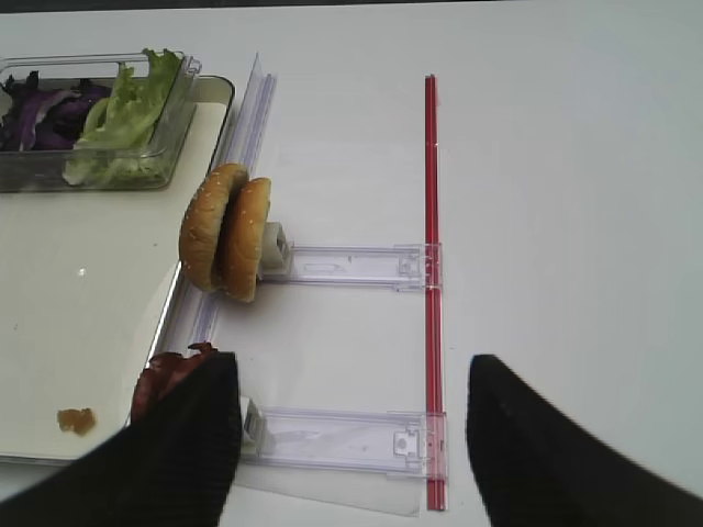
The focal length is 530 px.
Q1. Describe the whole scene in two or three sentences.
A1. A white work surface holds a pale tray on the left, with a clear container of green and purple leaves at its top corner. Sesame-topped bun halves and a dark reddish-brown item rest against a clear plastic rack along the tray's edge. A long red strip runs along the right ends of the rack's clear slides, and two dark gripper fingers show at the bottom.

Q2. If I'm looking through this camera, how far away is pixel (607,333) (centimeters)?
A2. 35.1

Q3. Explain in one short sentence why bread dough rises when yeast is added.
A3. Yeast ferments sugars and releases carbon dioxide gas, which gets trapped in the dough and makes it expand.

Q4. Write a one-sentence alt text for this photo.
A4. A robot gripper reaches over a white table with sesame buns, leafy vegetables and a clear plastic rack.

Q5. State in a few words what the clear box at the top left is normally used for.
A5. Holding food or ingredients

